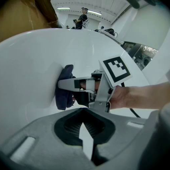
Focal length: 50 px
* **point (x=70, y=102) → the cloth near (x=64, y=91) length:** 38 millimetres
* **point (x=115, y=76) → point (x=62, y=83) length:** 128 millimetres
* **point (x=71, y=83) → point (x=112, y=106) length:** 122 millimetres
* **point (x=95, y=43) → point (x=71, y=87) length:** 869 millimetres
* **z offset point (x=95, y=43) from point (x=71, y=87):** 529 millimetres
